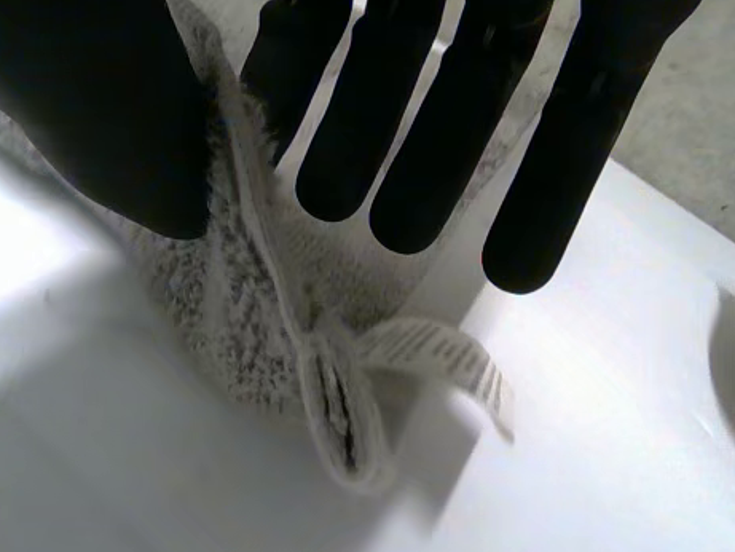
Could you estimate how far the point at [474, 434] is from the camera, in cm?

16.8 cm

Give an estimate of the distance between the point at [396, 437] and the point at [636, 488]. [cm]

8.2 cm

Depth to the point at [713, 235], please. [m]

0.535 m

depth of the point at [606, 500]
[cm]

17.5 cm

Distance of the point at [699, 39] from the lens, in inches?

20.5 in

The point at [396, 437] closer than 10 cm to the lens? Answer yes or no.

no

